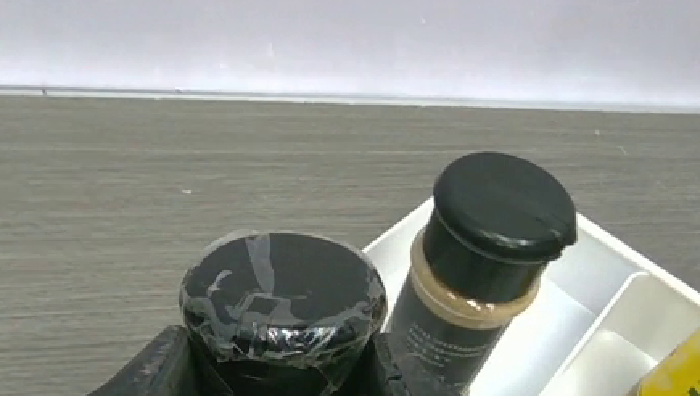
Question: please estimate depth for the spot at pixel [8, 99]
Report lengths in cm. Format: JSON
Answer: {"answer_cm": 35}

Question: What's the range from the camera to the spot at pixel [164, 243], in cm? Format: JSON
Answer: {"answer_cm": 30}

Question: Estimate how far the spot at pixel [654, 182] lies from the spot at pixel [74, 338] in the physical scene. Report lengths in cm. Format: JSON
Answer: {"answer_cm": 31}

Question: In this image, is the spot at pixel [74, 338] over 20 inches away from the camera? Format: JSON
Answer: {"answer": false}

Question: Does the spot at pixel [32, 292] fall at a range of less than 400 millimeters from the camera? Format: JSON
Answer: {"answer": true}

